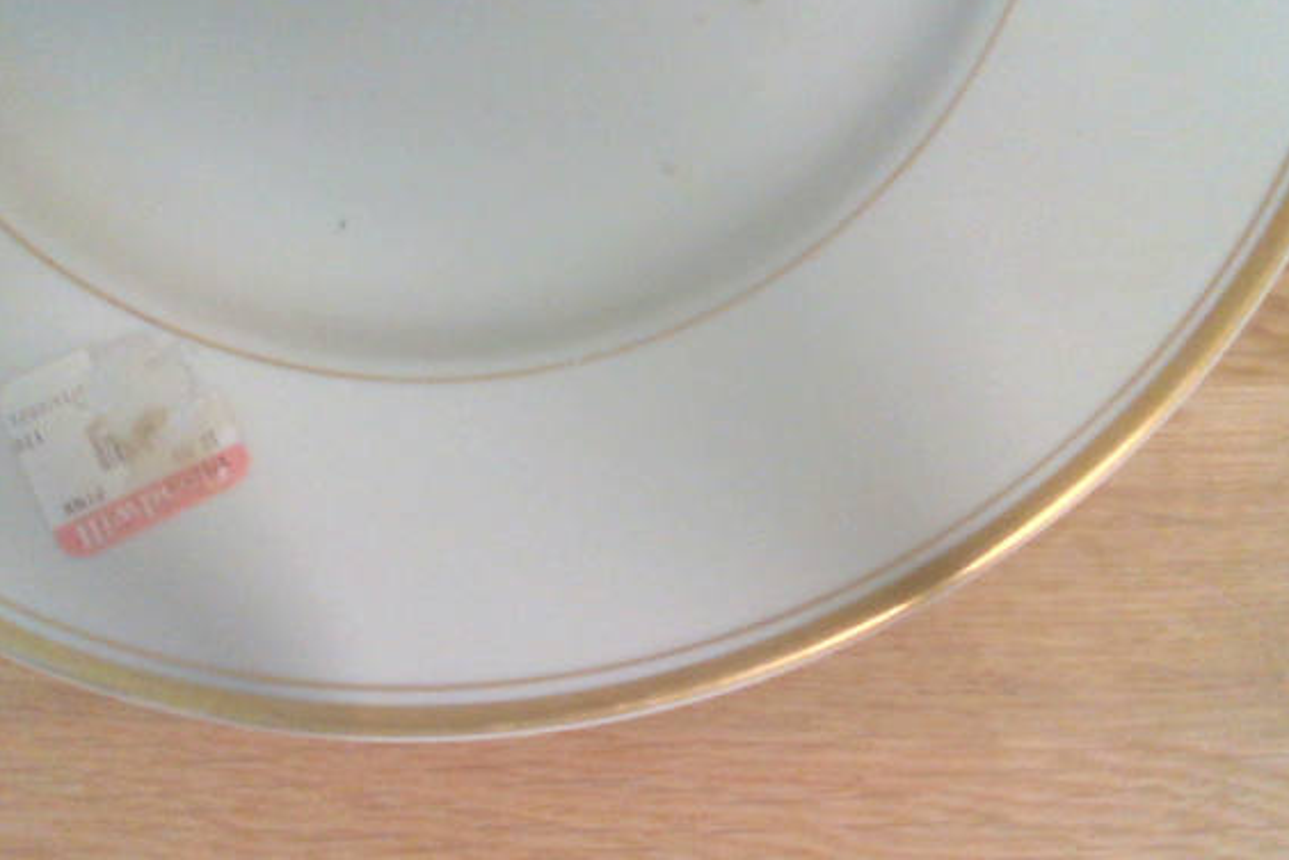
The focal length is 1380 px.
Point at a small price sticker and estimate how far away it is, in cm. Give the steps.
Position in the image: (126, 444)
Edge pixels: (27, 481), (209, 390)
Apparent size = √((209 − 27)² + (481 − 390)²) = 203 px
True size ≈ 2.5 cm
Distance = focal length × true size / apparent size = 1380 × 2.5 / 203 = 17.0 cm
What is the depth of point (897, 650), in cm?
18.7
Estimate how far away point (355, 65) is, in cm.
19.5
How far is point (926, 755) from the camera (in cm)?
18.6
